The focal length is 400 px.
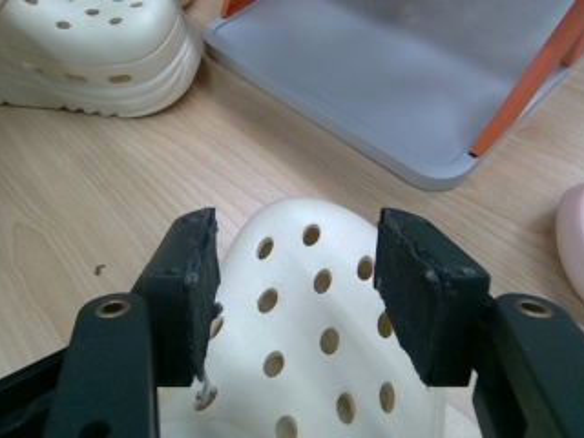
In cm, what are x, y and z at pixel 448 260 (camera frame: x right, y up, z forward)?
(3.0, -0.8, 7.8)

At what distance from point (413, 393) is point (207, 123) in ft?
0.73

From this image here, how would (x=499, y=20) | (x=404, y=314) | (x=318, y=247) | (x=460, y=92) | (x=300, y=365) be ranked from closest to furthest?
(x=404, y=314) → (x=300, y=365) → (x=318, y=247) → (x=460, y=92) → (x=499, y=20)

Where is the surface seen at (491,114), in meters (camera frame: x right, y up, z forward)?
(0.125, 0.066, 0.258)

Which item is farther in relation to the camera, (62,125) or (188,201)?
(62,125)

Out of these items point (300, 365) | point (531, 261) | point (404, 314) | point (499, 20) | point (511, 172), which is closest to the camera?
point (404, 314)

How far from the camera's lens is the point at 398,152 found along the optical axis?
246mm

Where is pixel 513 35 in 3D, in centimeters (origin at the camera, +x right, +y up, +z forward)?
(16.2, 13.4, 30.0)

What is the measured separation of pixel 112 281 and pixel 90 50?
0.500ft

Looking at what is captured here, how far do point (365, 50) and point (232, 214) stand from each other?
167mm

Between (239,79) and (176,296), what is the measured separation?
0.27 meters

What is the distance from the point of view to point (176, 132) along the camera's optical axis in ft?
0.92

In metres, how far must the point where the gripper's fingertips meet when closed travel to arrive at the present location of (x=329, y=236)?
0.05

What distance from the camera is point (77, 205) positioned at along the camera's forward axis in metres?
0.25

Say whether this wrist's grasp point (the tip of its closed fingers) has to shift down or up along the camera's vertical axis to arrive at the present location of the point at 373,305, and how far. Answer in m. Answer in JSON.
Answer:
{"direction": "down", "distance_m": 0.023}

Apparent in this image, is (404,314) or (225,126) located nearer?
(404,314)

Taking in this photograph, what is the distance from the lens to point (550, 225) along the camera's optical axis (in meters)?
0.23

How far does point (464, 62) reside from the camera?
0.943 ft

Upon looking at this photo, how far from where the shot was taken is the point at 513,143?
259 mm

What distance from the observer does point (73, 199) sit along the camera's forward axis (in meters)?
0.26

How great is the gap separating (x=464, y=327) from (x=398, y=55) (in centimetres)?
26.7

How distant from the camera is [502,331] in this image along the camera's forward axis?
6.7 centimetres

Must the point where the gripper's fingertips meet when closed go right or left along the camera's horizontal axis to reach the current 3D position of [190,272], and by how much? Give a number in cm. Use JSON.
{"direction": "left", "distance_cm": 2.0}

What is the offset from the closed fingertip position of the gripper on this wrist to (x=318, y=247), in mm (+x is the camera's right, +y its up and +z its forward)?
(9, -2, 42)

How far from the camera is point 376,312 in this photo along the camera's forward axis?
0.14 metres

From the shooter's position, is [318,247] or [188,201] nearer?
[318,247]

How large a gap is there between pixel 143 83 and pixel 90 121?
0.199ft
